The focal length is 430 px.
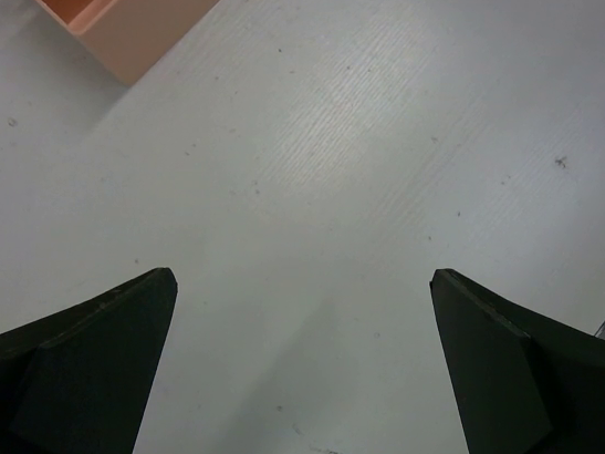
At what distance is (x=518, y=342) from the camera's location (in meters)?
0.08

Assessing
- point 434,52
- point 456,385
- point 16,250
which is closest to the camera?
point 456,385

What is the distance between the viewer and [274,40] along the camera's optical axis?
12.85 inches

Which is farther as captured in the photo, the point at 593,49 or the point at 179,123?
the point at 593,49

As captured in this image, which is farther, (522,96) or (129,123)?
(522,96)

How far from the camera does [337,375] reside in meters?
0.33

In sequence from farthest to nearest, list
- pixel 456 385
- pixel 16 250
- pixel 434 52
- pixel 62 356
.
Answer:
1. pixel 434 52
2. pixel 16 250
3. pixel 456 385
4. pixel 62 356

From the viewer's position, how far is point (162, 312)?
140 millimetres

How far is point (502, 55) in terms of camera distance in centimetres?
34.0

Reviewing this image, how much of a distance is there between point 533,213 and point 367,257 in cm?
14.2

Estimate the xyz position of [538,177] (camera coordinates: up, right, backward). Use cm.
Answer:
(4.0, 19.1, -34.2)

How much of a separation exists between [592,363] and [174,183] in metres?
0.30

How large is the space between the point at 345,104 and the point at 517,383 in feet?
0.90

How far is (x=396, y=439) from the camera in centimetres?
33.3

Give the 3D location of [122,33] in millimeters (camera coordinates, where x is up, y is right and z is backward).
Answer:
(113, -106, -256)

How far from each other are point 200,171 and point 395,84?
16.3 cm

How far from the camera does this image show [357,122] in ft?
1.09

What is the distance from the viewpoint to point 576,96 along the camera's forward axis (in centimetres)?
34.5

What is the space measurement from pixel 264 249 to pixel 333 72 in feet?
0.47

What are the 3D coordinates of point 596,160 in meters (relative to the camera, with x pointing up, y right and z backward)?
(0.056, 0.244, -0.346)

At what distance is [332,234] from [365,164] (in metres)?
0.06

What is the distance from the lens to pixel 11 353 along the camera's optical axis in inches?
3.08
